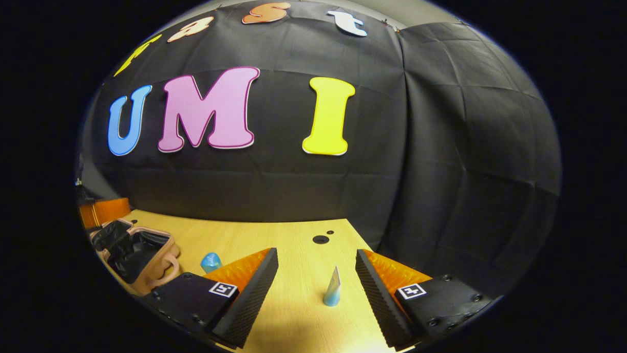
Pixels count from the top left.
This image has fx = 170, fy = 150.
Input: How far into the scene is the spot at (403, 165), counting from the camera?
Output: 66.1 centimetres
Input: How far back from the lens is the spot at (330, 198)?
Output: 61.5 centimetres
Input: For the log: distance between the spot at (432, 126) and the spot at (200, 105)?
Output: 85.0 centimetres
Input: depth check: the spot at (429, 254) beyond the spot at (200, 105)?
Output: Yes
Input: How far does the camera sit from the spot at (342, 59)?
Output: 47.0 centimetres
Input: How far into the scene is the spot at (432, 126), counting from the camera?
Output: 51.5 centimetres
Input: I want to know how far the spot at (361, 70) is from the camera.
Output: 49.8 centimetres
